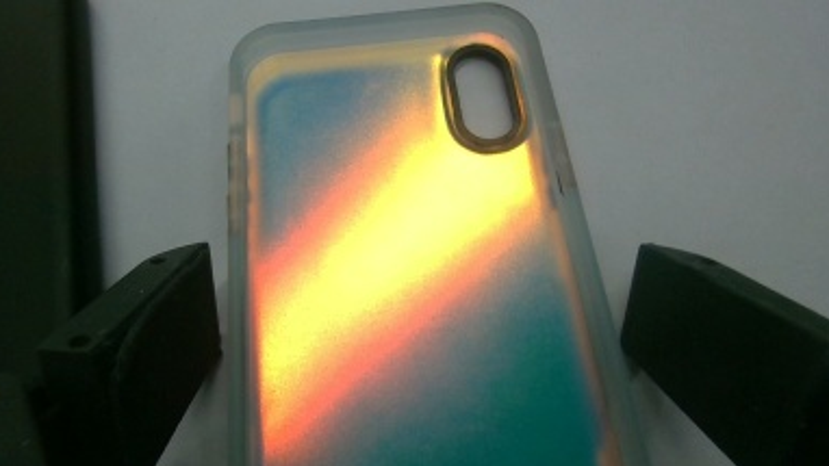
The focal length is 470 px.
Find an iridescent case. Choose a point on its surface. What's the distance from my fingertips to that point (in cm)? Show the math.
Where the fingertips would meet: pixel (413, 268), depth ≈ 11.2 cm
Iridescent case: pixel (430, 399), depth ≈ 9.5 cm
Forward = object depth − fingertip depth = 9.5 − 11.2 = -1.7 cm
Right of the fingertips ≈ 0.2 cm
Down from the fingertips ≈ 2.6 cm
Total distance = √(forward² + right² + down²) = √((-1.7)² + 0.2² + 2.6²) = 3.1 cm
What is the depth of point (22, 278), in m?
0.09
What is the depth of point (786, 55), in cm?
12.4
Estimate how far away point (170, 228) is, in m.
0.11
